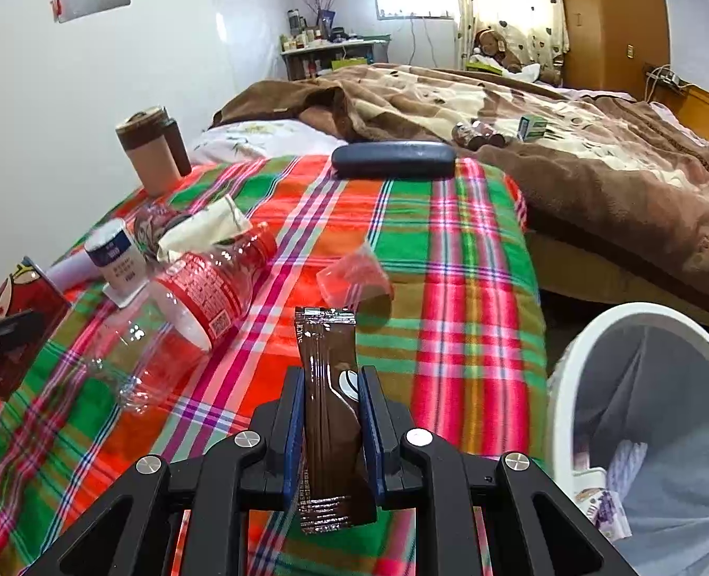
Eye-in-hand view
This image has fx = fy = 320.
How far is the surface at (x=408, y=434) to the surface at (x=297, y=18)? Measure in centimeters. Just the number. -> 283.8
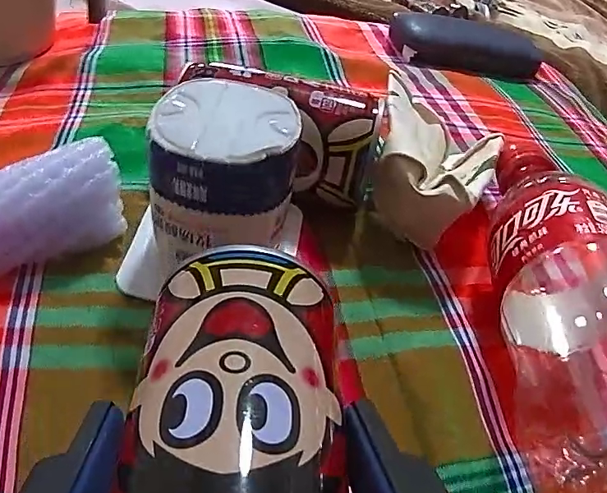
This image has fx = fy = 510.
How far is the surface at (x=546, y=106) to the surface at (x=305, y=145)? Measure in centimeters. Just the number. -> 26.7
